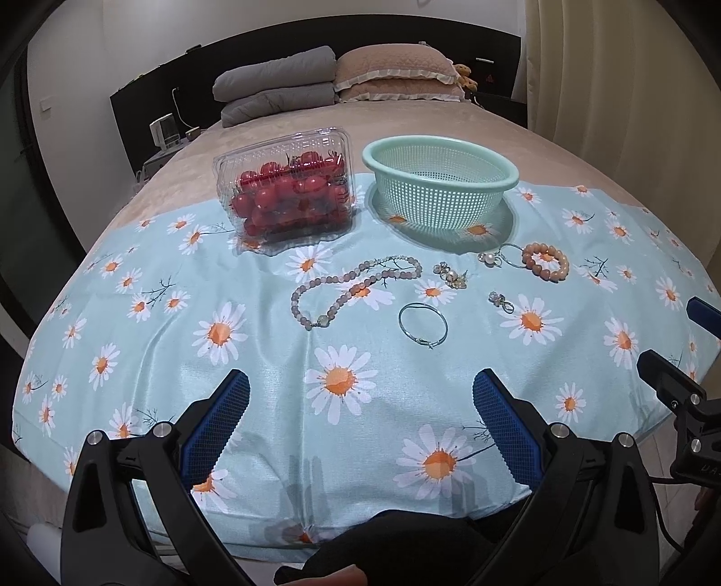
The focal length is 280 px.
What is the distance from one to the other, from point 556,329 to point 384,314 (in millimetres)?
169

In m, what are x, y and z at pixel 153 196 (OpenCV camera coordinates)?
(-0.553, -0.259, 0.561)

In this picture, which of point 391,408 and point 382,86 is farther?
point 382,86

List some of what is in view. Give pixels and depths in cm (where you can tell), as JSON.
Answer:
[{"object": "orange bead bracelet", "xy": [545, 261]}, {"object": "mint green colander basket", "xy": [439, 182], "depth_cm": 25.5}, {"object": "pale bead necklace", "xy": [355, 288]}, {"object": "thin silver bangle", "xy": [422, 325]}, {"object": "daisy-print cloth", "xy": [270, 360], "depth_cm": 21.7}]

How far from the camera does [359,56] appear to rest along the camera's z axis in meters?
1.084

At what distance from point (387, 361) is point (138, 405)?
0.244 meters

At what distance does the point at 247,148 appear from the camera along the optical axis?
27.6 centimetres

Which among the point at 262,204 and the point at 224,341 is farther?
the point at 262,204

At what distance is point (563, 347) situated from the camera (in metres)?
0.203

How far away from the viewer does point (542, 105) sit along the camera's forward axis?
1.112m

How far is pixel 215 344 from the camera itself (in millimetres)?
230

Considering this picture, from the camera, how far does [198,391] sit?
0.200m

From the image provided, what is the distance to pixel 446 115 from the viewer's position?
2.756 feet

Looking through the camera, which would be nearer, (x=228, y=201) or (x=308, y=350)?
(x=308, y=350)

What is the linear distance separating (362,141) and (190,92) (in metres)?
1.609

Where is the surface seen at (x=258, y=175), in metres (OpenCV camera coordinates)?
(-0.121, -0.140, 0.294)

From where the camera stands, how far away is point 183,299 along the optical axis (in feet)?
0.908

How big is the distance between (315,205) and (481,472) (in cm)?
31.3
